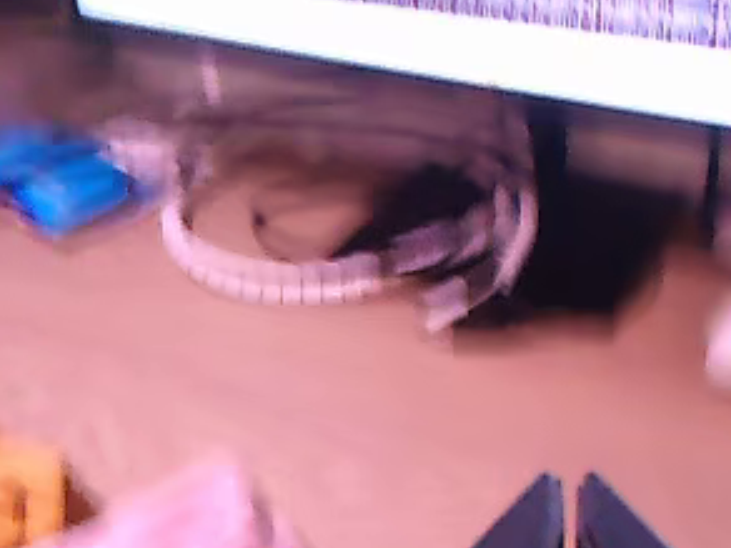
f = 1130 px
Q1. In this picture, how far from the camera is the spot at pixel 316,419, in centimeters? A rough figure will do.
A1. about 55cm

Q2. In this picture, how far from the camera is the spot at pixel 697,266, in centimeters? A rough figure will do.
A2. about 64cm

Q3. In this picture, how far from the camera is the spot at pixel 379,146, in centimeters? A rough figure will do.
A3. about 79cm

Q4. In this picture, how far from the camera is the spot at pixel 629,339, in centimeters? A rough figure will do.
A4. about 58cm

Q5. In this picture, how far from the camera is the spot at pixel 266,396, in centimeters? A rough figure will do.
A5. about 57cm

